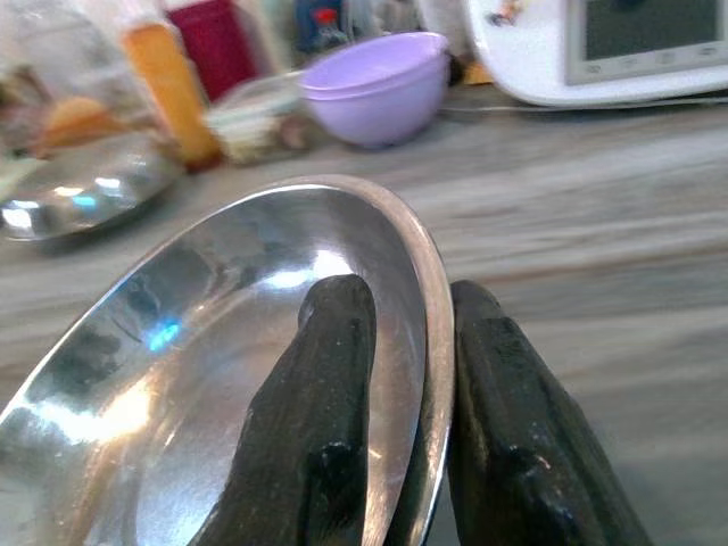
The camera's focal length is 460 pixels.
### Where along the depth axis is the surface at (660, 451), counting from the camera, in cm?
around 14.8 centimetres

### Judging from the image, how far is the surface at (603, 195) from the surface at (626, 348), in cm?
around 11.8 centimetres

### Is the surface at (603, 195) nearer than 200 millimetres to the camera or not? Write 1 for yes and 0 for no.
0

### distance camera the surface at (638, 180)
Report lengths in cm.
around 27.0 centimetres

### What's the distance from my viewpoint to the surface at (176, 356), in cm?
around 17.7 centimetres

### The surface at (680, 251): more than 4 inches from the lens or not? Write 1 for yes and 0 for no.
1

